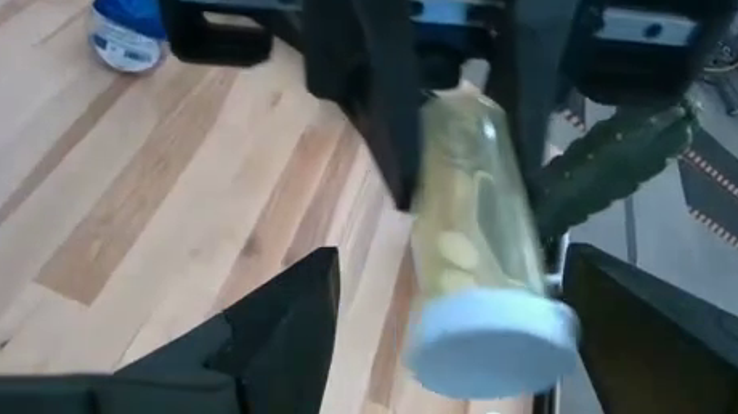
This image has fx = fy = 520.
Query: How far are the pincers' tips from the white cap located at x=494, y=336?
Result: 3.1 cm
